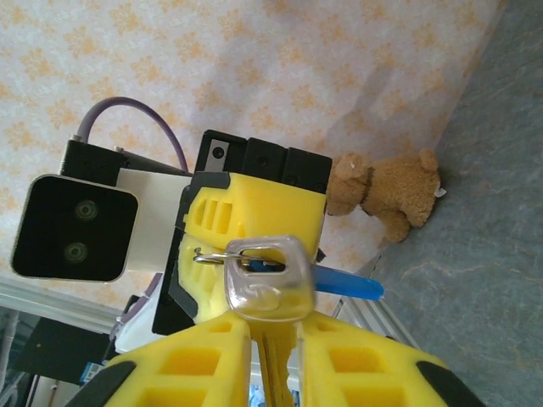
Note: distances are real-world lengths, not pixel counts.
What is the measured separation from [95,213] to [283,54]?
1.991 feet

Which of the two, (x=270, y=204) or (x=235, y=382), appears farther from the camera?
(x=270, y=204)

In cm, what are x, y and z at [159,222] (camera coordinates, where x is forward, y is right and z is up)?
(16.7, -5.8, -1.1)

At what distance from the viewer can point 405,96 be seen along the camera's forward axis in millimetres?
709

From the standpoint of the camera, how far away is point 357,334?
7.5cm

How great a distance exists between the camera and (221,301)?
0.097 metres

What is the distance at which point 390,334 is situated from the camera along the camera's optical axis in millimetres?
599

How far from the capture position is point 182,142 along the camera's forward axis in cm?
68.1

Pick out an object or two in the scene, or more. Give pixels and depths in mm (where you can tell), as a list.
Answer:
- key (263, 279): 82 mm
- keyring (343, 285)

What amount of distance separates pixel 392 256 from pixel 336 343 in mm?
655

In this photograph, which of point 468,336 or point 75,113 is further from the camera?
point 75,113

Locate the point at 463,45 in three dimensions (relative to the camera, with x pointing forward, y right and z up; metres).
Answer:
(0.695, 0.399, 0.329)

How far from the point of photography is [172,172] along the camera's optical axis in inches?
9.21

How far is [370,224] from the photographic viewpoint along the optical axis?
77.3 cm

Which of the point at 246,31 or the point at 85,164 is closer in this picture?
the point at 85,164

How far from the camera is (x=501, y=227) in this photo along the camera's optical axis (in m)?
0.457

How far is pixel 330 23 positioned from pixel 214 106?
28.4cm

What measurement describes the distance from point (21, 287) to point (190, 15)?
679 mm
